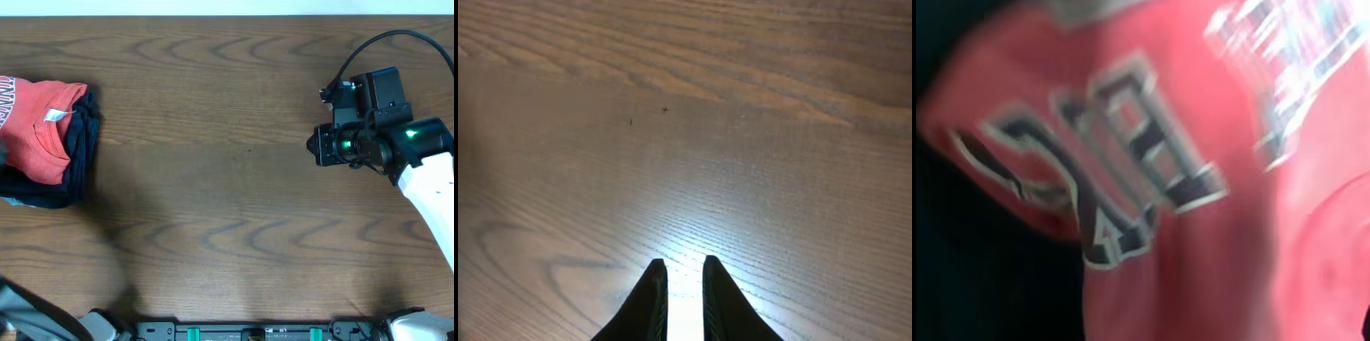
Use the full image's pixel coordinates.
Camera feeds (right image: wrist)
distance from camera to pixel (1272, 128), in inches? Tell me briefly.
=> Measured from the camera, pixel (1272, 128) is 5.7in away.
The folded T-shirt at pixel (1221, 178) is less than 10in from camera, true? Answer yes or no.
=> yes
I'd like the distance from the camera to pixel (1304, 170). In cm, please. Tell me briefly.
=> The camera sees pixel (1304, 170) at a depth of 16.5cm.
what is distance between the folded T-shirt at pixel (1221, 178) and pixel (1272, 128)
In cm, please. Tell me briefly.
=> The estimated distance from pixel (1272, 128) to the folded T-shirt at pixel (1221, 178) is 2.4cm.
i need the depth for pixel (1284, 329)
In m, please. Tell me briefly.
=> Pixel (1284, 329) is at a depth of 0.139m.
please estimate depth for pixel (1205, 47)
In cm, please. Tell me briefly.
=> The range from the camera to pixel (1205, 47) is 13.8cm.
